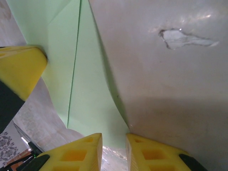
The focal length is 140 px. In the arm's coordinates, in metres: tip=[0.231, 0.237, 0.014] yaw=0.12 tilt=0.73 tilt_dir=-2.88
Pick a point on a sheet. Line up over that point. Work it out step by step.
Sheet: pixel (89, 81)
Where the gripper would land: (119, 134)
Offset right in the image ≈ -0.026 m
Offset up in the image ≈ 0.032 m
Image right, in the arm's axes = (cos(yaw), sin(yaw)) = (cos(0.12), sin(0.12)) = (0.993, 0.120)
Image up, in the arm's axes = (-sin(yaw), cos(yaw)) = (-0.120, 0.993)
Move = offset right × image right + offset up × image up = -0.026 × (0.993, 0.120) + 0.032 × (-0.120, 0.993) = (-0.030, 0.029) m
New position = tip + move = (0.231, 0.237) + (-0.030, 0.029) = (0.201, 0.266) m
Length of the move = √((-0.030)² + 0.029²) = 0.042 m
Already lined up (within 0.02 m)? 0.042 ≥ 0.02, so no
